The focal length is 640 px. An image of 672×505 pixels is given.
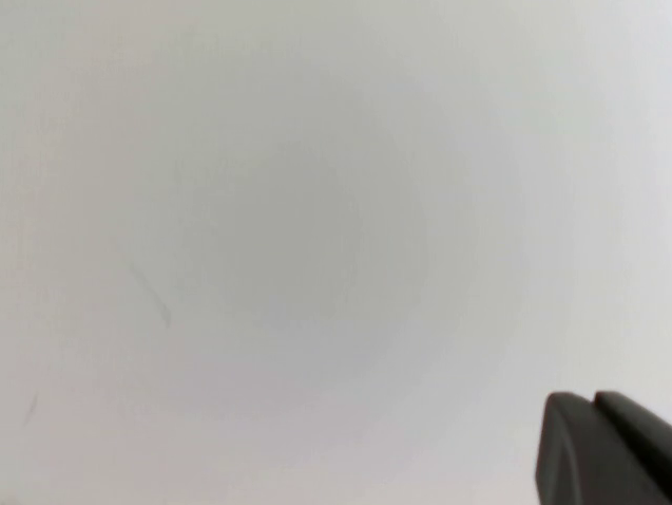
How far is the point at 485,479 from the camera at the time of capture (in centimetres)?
58.5

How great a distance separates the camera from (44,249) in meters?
0.58

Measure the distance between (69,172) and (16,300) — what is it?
129mm

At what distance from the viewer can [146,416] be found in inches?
23.45

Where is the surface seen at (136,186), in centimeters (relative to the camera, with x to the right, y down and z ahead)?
(-17.8, -5.9, 57.4)

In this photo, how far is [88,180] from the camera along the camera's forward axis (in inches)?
22.64

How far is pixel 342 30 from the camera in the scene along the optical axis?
0.55 metres

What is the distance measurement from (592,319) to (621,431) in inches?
19.88

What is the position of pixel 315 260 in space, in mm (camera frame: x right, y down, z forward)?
(-18, 7, 573)

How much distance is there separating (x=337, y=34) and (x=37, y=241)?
324 mm

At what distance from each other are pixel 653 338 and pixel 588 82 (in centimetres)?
22.9

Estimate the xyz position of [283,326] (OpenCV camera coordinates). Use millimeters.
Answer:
(-48, 68, 581)

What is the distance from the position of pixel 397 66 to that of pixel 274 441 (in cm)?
35.2

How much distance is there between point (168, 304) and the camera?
23.02 inches

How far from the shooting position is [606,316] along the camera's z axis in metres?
0.57

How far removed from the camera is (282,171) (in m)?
0.57

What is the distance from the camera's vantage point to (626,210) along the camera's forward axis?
553 millimetres

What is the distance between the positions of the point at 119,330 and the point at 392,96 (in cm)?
32.3
